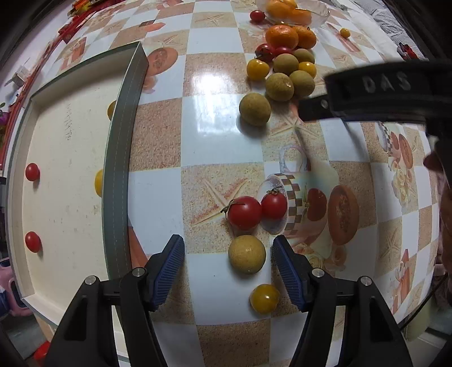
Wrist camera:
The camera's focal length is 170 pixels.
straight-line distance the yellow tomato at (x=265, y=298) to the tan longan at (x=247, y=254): 38mm
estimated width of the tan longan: 25mm
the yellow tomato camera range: 105mm
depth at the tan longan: 105mm
